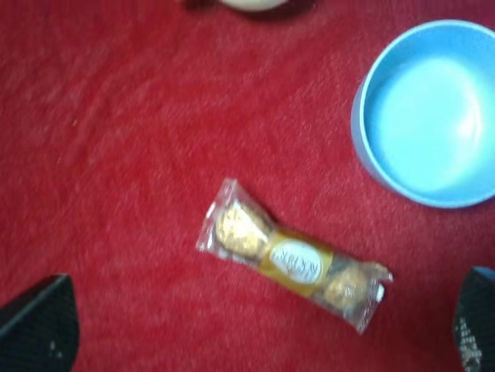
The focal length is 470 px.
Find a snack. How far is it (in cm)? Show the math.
Location: (240, 232)
Edges: (208, 210), (378, 302)
Size in the image = √((378 - 208)² + (302 - 210)²) = 193 px
Physical size ≈ 13.5 cm
Depth = focal length × physical size / size in the image = 470 × 13.5 / 193 = 32.9 cm
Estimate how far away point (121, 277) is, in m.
0.352
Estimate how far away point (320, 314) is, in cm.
35.2
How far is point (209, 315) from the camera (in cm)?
35.2
